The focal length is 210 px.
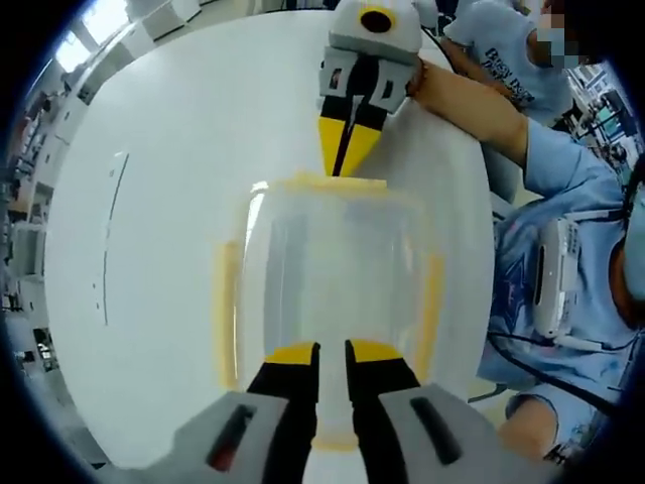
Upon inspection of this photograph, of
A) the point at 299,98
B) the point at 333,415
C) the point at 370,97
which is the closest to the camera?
the point at 370,97

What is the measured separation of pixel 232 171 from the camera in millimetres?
218

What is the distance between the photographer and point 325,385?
0.616 ft

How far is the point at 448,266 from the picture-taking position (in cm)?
20.9

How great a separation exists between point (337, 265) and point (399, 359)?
0.132 meters

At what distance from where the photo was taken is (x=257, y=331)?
0.195 m

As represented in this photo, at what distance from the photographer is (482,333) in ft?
0.649

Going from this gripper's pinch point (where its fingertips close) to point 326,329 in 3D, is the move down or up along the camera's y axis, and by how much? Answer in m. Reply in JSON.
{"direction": "down", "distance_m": 0.036}

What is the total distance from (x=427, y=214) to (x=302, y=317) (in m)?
0.171

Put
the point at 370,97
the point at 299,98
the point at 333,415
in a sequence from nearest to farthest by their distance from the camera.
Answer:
the point at 370,97 < the point at 333,415 < the point at 299,98

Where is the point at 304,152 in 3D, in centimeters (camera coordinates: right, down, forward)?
(-2.5, -9.8, 22.3)

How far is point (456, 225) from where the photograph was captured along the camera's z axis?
215mm

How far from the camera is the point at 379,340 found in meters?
0.196

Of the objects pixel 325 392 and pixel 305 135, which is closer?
pixel 325 392

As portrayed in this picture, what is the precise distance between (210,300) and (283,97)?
0.268 metres

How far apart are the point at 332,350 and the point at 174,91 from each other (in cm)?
48.6

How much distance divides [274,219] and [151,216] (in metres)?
0.179

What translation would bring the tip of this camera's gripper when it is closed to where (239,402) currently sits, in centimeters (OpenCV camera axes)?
(-2.6, 0.2, -7.5)

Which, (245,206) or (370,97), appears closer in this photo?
(370,97)

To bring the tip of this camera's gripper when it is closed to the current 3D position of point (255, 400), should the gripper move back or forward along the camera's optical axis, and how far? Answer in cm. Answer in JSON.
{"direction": "back", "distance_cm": 7.2}

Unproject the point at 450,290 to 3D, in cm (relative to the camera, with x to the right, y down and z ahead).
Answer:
(13.8, 5.6, 20.5)

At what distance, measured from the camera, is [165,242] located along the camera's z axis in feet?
0.672

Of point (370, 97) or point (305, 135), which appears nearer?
point (370, 97)

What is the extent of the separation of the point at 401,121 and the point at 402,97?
109mm

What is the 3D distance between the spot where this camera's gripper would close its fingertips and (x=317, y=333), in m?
0.083

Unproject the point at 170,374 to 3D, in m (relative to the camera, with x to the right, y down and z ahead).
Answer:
(-0.206, 0.176, 0.180)

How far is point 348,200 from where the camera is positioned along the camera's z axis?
21.6 cm
